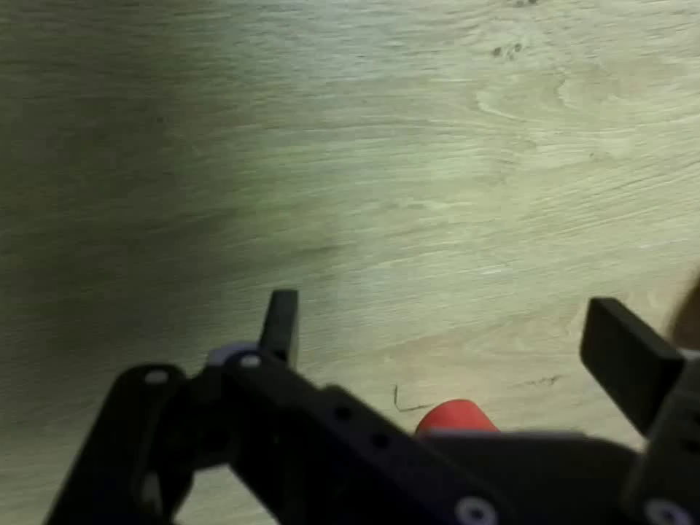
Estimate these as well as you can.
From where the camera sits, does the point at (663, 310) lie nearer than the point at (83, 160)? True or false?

False.

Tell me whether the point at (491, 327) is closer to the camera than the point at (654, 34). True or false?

False.

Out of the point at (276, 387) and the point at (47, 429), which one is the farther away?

point at (47, 429)

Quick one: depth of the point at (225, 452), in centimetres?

11.4

